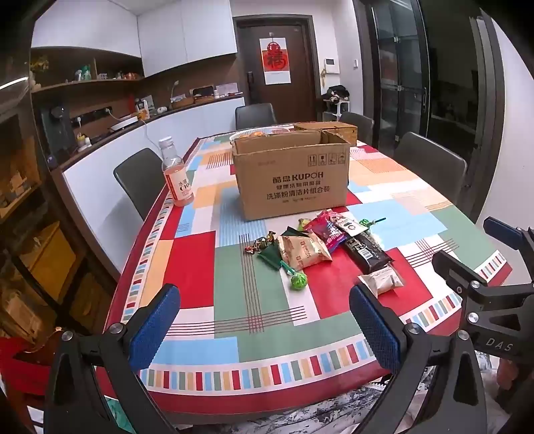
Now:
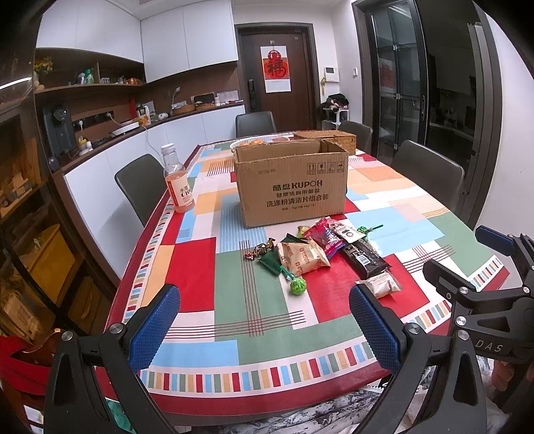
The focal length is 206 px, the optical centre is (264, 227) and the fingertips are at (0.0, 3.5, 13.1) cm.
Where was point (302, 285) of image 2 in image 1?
[303, 280]
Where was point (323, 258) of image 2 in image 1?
[324, 251]
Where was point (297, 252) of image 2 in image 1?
[298, 246]
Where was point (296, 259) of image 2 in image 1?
[297, 253]
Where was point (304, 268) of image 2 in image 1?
[305, 262]
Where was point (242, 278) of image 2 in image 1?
[242, 273]
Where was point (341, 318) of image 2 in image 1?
[343, 314]
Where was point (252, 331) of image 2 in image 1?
[252, 327]
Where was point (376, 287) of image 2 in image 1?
[379, 282]
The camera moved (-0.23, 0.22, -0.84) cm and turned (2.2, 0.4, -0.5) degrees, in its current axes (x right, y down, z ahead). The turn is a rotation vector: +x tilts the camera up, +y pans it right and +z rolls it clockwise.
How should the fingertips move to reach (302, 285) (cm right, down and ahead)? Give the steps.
In image 1: (303, 280)
Lens distortion: small
Without the rotation = (303, 280) rotated by (-2.2, -0.4, 0.5) degrees = (301, 289)
Parallax in y = 289 − 285 = 4 px, too small to triangulate
Estimated depth ≈ 29.4 cm
Right of the camera ≈ 5.6 cm
Down from the camera ≈ 8.7 cm
From the fingertips = (right, down, depth) − fingertips = (5.6, 8.7, 29.4) − (0.0, 3.5, 13.1) = (5.6, 5.2, 16.3) cm
Between the fingers? no
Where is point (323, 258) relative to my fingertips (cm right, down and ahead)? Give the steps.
In image 1: (324, 251)
Lens distortion: small
Without the rotation = (324, 251) rotated by (-2.2, -0.4, 0.5) degrees = (323, 260)
Parallax in y = 260 − 258 = 2 px, too small to triangulate
Estimated depth ≈ 33.1 cm
Right of the camera ≈ 9.8 cm
Down from the camera ≈ 5.2 cm
From the fingertips = (right, down, depth) − fingertips = (9.8, 5.2, 33.1) − (0.0, 3.5, 13.1) = (9.8, 1.7, 20.0) cm
Between the fingers? no
